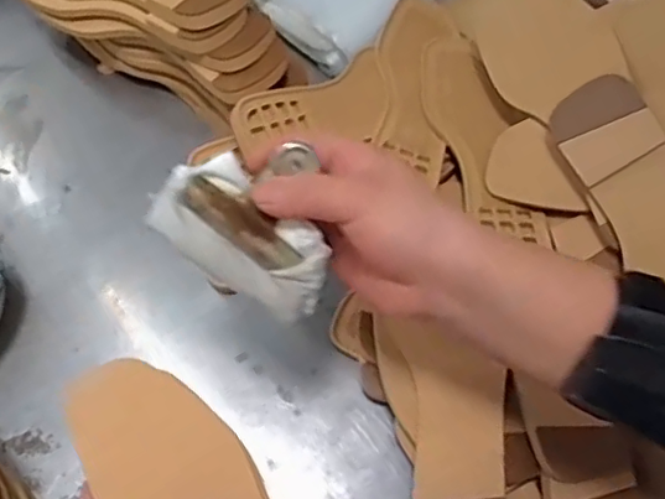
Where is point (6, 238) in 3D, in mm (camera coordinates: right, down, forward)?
(-270, -7, 577)

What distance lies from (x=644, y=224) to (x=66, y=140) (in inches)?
18.65

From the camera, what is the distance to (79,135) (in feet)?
2.047

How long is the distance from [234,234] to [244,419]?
0.217 meters

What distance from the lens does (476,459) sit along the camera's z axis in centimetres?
47.0

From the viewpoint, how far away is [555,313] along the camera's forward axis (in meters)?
0.350

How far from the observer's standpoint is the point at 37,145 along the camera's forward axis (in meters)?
0.616

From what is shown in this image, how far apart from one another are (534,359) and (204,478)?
0.214 metres

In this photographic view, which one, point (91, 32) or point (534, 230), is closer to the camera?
point (534, 230)

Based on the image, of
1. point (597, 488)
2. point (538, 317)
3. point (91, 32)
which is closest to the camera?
point (538, 317)

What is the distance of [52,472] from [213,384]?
0.133 m

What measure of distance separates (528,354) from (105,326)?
1.129 ft

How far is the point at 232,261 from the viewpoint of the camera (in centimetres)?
36.6

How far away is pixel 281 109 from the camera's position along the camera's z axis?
55.6 centimetres

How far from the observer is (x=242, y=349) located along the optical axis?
55.5 cm

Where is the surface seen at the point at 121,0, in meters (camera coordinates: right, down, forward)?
(-0.168, -0.195, 0.570)

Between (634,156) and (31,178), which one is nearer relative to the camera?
(634,156)

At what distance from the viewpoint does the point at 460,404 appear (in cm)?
47.9

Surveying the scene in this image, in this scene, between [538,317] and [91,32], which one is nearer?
[538,317]

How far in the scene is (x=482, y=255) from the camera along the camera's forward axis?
0.346 metres

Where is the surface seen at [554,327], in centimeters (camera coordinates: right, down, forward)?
(11.0, 4.0, 35.0)

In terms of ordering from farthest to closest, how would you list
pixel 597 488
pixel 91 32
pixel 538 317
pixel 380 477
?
pixel 91 32 → pixel 380 477 → pixel 597 488 → pixel 538 317

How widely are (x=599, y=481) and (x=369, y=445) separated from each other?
0.164 m
